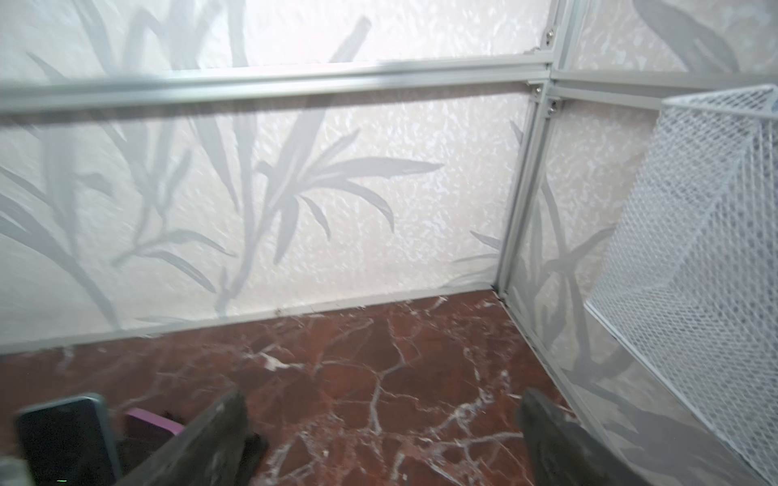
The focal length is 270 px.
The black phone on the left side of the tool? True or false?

True

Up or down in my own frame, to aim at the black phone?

The gripper should go down.

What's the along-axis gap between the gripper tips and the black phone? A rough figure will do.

About 10 cm.

